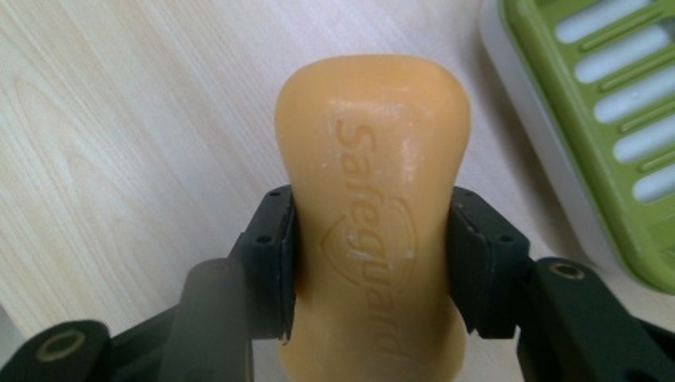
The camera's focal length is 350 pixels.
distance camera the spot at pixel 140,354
roughly 6.1 centimeters

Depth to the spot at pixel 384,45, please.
roughly 14.7 centimeters

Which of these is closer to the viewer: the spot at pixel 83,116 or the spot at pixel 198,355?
the spot at pixel 198,355

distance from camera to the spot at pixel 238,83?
roughly 15.3 centimeters

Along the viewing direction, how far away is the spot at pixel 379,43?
roughly 14.7 centimeters

